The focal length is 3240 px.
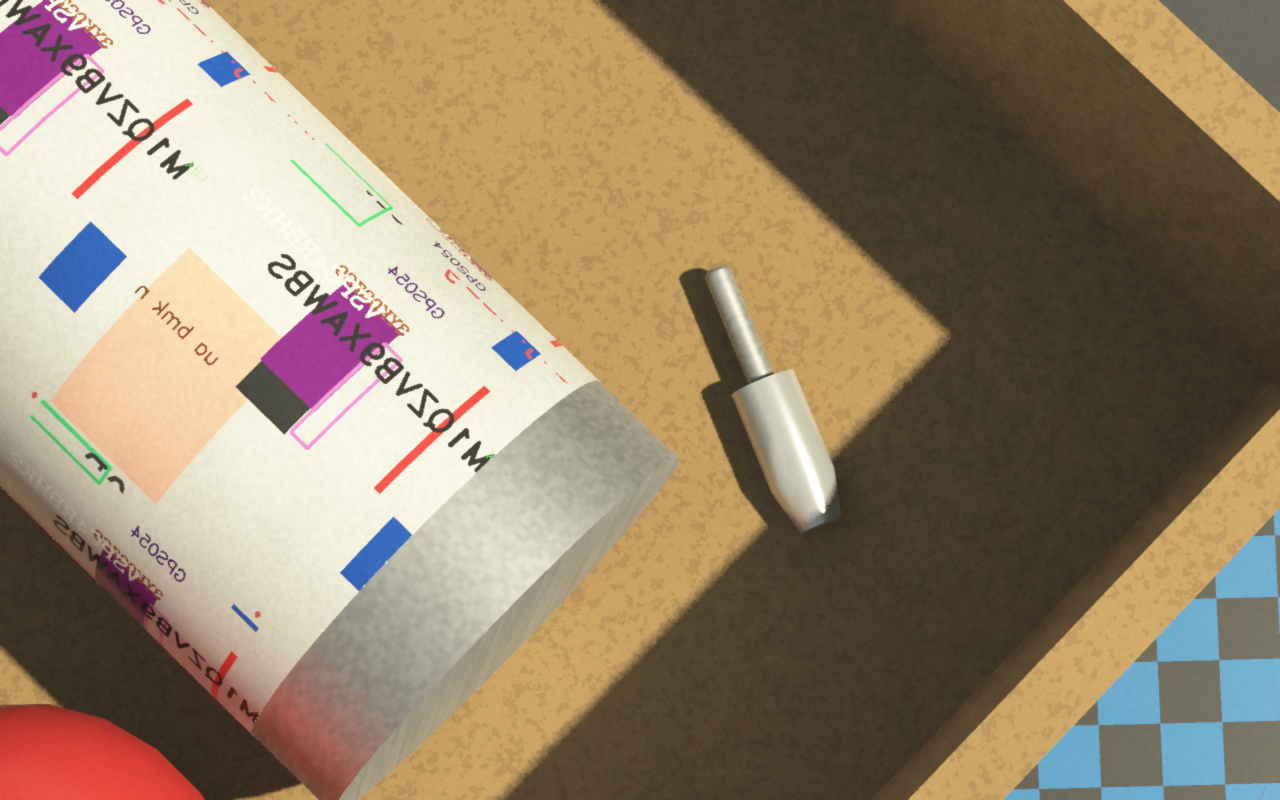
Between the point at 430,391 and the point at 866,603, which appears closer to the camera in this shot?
the point at 430,391

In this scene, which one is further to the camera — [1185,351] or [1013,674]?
[1185,351]

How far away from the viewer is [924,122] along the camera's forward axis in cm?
47.9

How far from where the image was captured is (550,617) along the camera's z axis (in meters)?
0.47

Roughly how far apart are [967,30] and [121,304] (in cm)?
12.6

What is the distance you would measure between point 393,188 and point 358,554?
5.7 cm

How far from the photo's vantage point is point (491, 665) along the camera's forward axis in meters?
0.45

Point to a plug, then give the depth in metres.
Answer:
(777,418), 0.464 metres

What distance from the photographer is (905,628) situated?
470 mm

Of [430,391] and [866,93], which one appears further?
[866,93]

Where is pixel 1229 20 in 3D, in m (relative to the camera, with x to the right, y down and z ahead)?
(0.088, -0.057, 0.484)

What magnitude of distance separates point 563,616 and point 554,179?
0.06 meters

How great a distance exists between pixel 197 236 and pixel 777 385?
95 millimetres

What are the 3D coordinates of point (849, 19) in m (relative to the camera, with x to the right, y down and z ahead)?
(0.031, -0.056, 0.481)

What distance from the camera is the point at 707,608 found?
470 millimetres

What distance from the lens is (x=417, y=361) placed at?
412 mm

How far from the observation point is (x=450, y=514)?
405 millimetres

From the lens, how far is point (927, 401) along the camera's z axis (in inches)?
18.66
